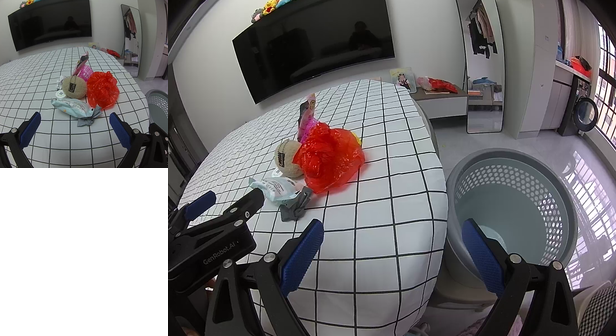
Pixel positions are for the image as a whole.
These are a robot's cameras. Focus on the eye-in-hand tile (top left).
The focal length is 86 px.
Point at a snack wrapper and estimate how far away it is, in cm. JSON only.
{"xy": [82, 62], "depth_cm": 26.4}
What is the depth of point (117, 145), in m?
0.145
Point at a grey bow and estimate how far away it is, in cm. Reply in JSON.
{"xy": [89, 119], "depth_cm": 19.1}
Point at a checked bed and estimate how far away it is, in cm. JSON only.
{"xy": [19, 93], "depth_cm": 30.8}
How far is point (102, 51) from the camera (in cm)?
135.3
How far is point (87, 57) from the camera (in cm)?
25.3
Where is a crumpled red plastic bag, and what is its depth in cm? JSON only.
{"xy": [103, 90], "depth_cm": 19.1}
